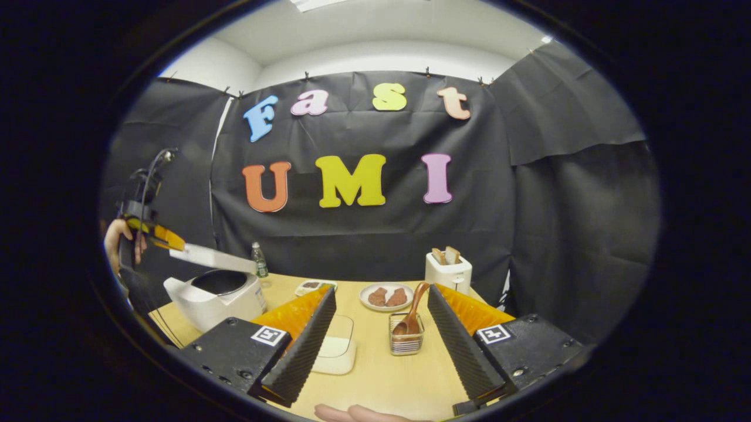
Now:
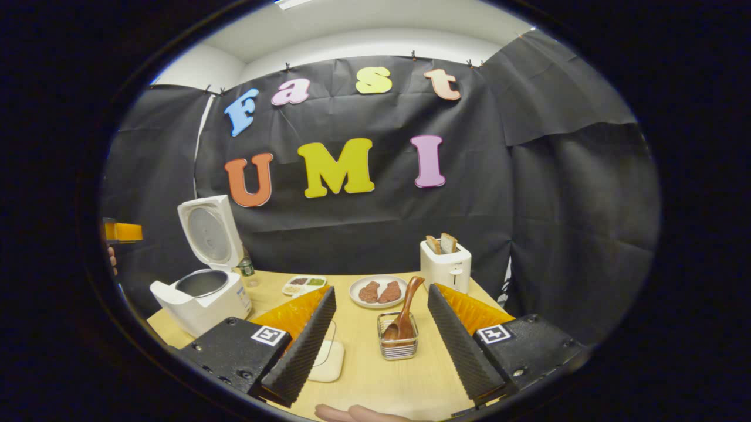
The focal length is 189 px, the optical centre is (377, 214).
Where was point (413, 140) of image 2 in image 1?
[423, 158]
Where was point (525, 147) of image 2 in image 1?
[528, 167]
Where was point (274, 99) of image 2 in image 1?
[294, 109]
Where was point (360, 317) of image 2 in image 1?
[370, 318]
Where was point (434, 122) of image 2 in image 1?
[444, 141]
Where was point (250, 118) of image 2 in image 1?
[269, 126]
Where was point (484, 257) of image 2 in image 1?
[484, 270]
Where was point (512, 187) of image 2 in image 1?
[514, 204]
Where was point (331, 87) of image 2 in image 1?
[349, 101]
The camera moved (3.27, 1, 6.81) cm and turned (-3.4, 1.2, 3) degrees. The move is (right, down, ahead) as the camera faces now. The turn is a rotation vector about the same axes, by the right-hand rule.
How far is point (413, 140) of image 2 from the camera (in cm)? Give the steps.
Match in image 1: (423, 158)
Lens distortion: too large to triangulate
Depth ≈ 88.3 cm
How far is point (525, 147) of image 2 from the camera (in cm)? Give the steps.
Match in image 1: (528, 167)
Lens distortion: too large to triangulate
Depth ≈ 69.8 cm
